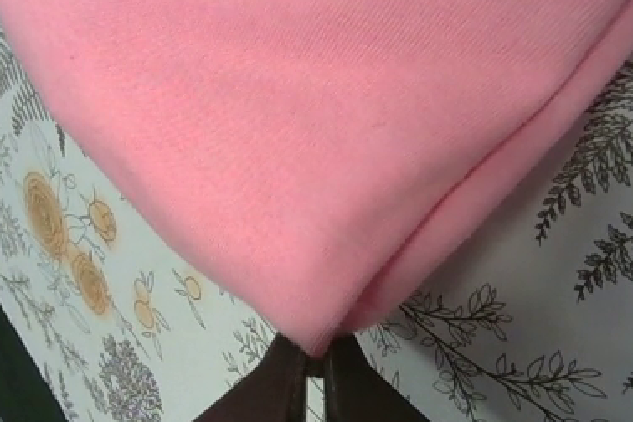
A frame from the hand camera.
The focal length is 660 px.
how far to the fabric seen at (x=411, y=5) from the fingertips
Use a full sentence. The fabric lies roughly 7.6 cm from the fingertips.
